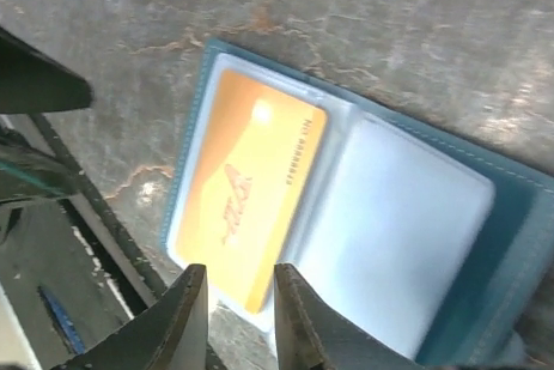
The separation between the fingertips and the orange credit card seen at <263, 133> measures 67 millimeters.
